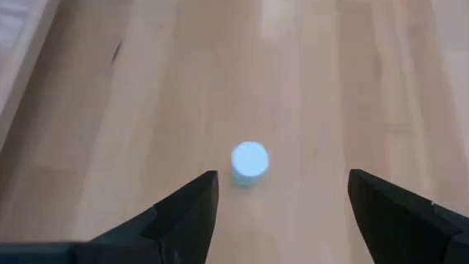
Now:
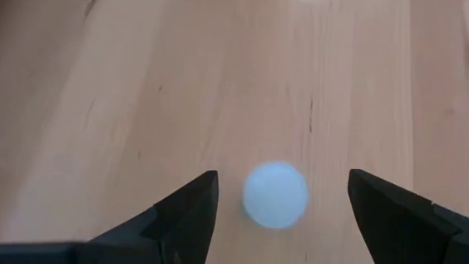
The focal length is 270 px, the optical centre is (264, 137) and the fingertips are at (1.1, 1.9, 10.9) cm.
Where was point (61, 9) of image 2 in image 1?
[95, 60]
